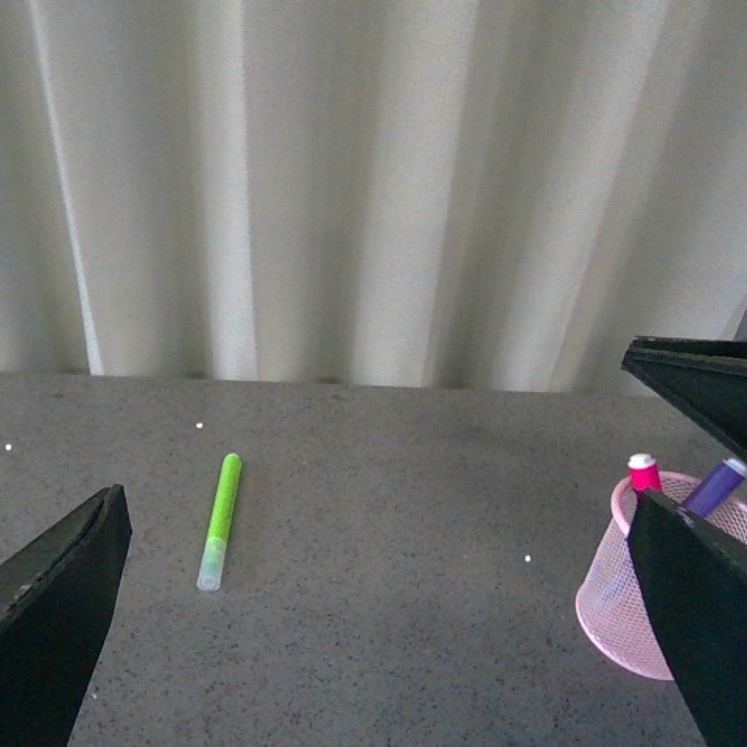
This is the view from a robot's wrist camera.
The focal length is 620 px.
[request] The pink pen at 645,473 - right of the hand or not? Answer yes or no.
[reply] yes
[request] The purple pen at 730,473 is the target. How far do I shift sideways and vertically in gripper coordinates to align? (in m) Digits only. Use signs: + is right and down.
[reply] [+0.238, +0.161]
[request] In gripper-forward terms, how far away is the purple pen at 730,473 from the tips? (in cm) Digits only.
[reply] 21.2
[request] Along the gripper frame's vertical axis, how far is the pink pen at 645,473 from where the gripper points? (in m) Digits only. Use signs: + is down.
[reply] +0.158
